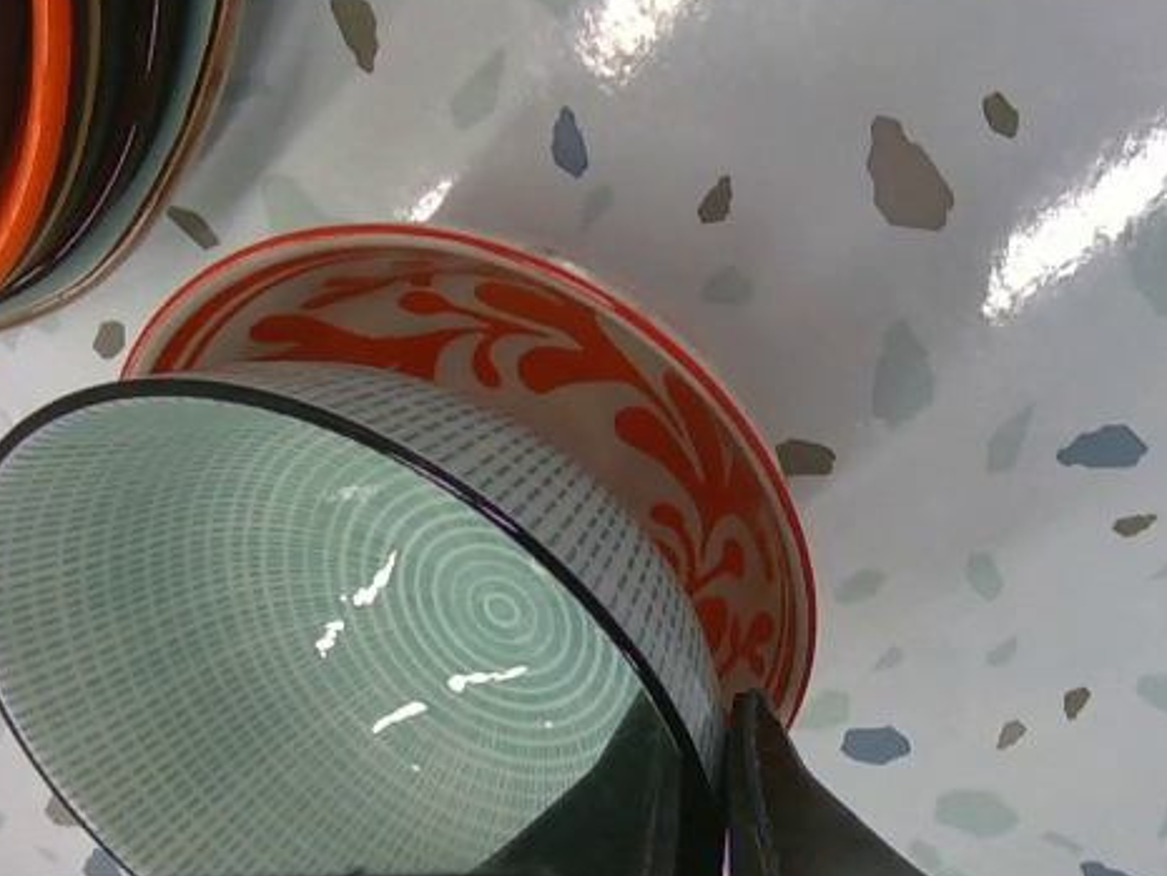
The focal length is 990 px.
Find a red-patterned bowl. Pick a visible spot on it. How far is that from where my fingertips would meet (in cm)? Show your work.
Where the fingertips would meet: at (705, 701), depth ~ 14.9 cm
Red-patterned bowl: at (648, 407), depth ~ 16.0 cm
Forward = object depth - fingertip depth = 16.0 - 14.9 = 1.1 cm
Right of the fingertips ~ -0.9 cm
Down from the fingertips ~ -4.6 cm
Straight-line distance = sqrt(forward**2 + right**2 + down**2) = sqrt(1.1**2 + (-0.9)**2 + (-4.6)**2) = 4.8 cm
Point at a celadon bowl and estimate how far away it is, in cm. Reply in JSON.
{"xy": [317, 628], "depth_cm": 17.0}
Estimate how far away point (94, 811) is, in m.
0.15
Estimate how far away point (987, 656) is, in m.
0.22
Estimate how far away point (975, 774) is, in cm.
23.4
